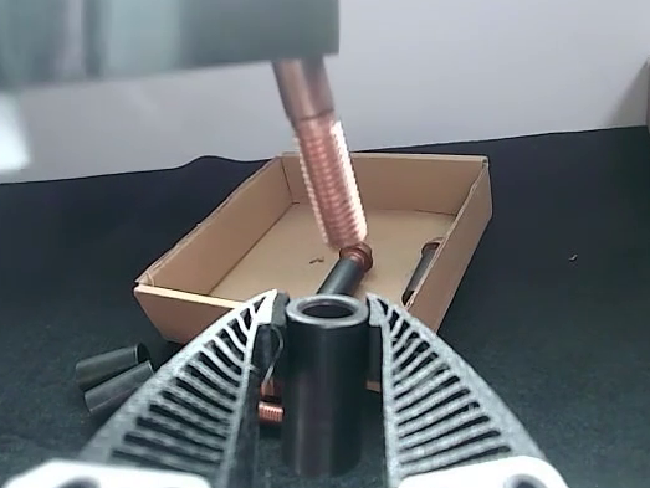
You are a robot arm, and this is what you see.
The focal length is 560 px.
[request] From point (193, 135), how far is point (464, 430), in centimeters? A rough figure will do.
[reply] ~49 cm
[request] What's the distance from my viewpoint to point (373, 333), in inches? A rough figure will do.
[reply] It's 5 in away.
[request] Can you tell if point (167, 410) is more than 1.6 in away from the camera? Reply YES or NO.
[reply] YES.
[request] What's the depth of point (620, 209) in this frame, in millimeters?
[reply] It's about 337 mm away.
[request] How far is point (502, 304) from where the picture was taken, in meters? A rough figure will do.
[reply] Roughly 0.30 m from the viewpoint.
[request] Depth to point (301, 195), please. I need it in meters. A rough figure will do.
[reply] 0.42 m or so.
